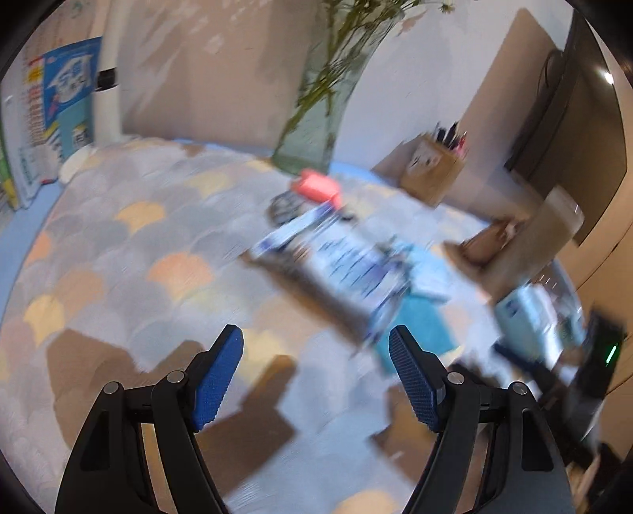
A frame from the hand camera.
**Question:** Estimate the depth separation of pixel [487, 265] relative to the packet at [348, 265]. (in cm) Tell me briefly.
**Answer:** Along the optical axis, pixel [487, 265] is offset behind the packet at [348, 265] by 13.0 cm.

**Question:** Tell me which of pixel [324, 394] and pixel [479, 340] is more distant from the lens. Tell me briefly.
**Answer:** As for pixel [324, 394] and pixel [479, 340], the farther away is pixel [479, 340].

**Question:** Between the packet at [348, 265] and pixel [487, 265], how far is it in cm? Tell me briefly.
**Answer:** Measured in 3D, the distance from pixel [487, 265] to the packet at [348, 265] is 28.2 cm.

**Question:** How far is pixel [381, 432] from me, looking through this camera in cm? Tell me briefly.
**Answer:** Pixel [381, 432] is at a depth of 14.6 cm.

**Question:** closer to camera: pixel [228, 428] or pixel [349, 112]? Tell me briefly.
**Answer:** In the comparison between pixel [228, 428] and pixel [349, 112], the closer to the camera is pixel [228, 428].

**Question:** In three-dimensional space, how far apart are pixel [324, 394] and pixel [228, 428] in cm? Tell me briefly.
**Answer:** Between pixel [324, 394] and pixel [228, 428], the distance is 7.2 cm.

